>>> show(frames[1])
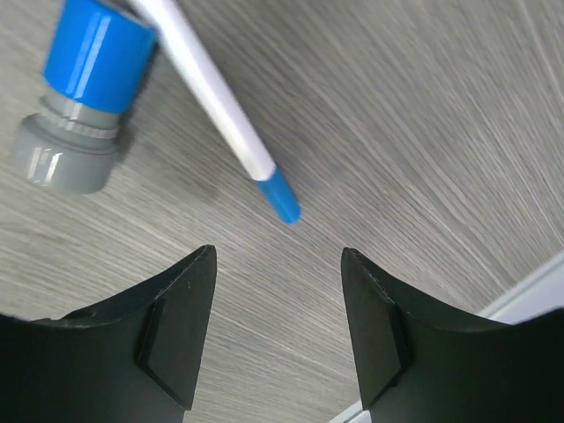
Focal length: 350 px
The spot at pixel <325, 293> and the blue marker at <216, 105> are 14 cm apart.
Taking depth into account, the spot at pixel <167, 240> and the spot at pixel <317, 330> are 13 cm apart.
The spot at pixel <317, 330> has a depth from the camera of 24 cm.
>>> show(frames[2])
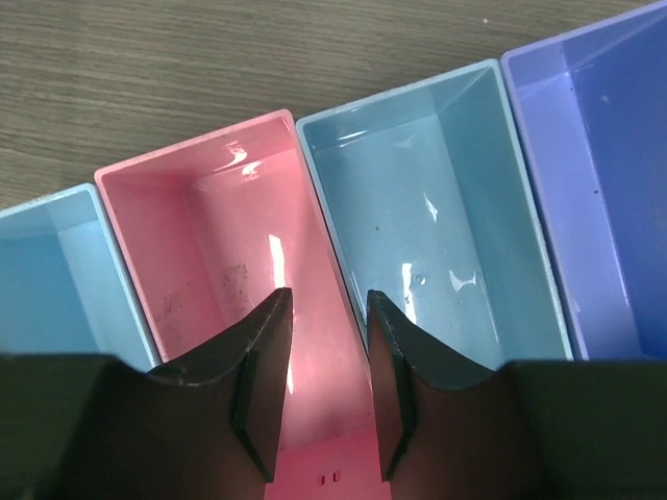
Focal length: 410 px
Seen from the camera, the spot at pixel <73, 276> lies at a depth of 22 cm.
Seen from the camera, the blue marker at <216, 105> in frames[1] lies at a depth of 14 cm.
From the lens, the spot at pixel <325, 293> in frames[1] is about 23 cm away.
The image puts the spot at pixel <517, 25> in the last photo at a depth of 21 cm.
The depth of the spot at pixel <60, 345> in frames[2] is 20 cm.
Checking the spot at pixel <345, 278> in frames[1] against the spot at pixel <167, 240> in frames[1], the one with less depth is the spot at pixel <345, 278> in frames[1].
